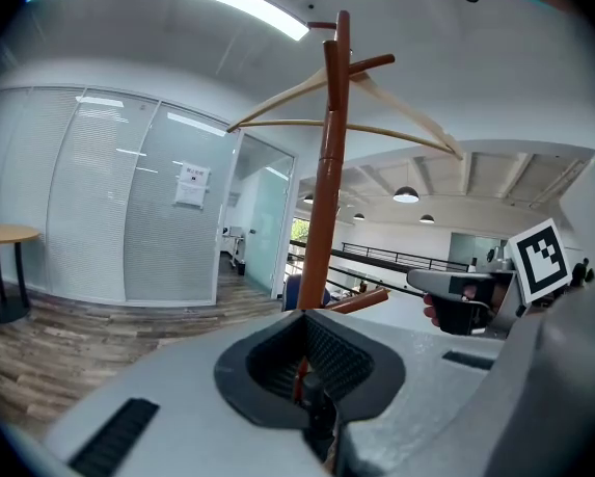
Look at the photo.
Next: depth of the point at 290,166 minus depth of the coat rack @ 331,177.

By about 2.25 metres.

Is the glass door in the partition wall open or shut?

Open

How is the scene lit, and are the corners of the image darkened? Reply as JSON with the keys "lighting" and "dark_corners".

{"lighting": "bright indoor lighting", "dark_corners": true}

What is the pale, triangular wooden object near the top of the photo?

It is a wooden clothes hanger.

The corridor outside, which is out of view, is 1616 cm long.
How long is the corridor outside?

The corridor outside is 1616 cm long.

